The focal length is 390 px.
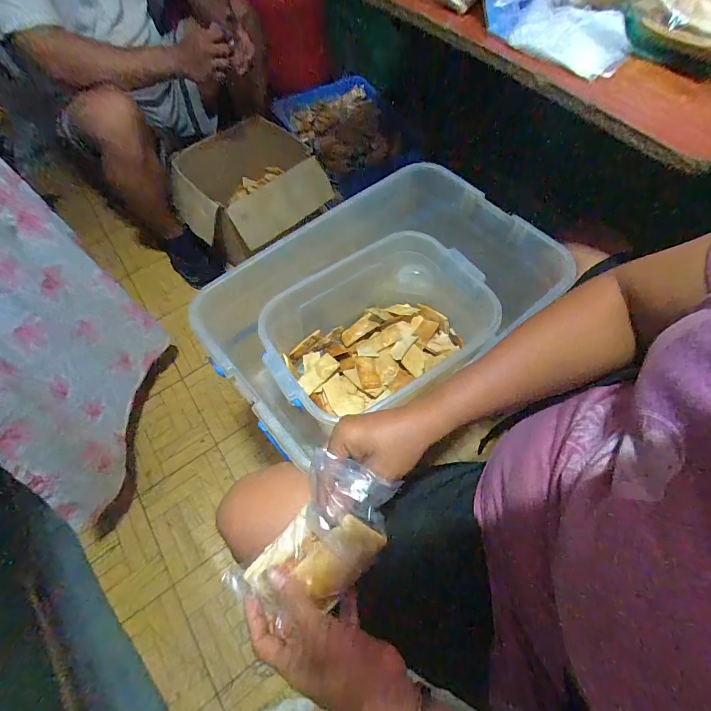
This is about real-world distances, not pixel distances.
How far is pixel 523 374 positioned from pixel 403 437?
11.9 cm

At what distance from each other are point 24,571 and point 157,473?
0.949 feet

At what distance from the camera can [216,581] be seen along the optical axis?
0.84 m

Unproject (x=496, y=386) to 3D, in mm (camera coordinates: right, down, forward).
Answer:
(124, 27, 342)

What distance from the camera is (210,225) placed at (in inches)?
41.74

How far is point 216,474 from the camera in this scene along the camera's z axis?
3.068 ft

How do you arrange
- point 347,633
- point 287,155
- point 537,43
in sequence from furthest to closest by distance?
point 287,155, point 537,43, point 347,633

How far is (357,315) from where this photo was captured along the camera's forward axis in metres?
0.78

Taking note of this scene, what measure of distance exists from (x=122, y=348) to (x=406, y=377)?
645 mm

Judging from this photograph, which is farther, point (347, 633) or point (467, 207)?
point (467, 207)

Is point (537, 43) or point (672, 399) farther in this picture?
point (537, 43)

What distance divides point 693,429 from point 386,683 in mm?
250

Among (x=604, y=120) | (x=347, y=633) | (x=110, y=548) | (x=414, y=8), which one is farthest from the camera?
(x=110, y=548)

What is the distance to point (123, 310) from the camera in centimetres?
85.3

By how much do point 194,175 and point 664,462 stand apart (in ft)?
4.56

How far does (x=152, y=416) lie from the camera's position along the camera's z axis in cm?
100.4

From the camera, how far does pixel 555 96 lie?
447 mm

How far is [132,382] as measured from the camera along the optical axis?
35.97 inches

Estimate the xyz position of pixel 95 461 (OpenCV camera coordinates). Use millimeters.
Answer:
(-487, 198, 729)

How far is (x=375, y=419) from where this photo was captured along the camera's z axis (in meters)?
0.34

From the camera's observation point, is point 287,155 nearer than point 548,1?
No

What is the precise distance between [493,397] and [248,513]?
286 millimetres

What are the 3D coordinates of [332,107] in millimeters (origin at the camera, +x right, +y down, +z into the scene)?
(-90, -981, 1538)
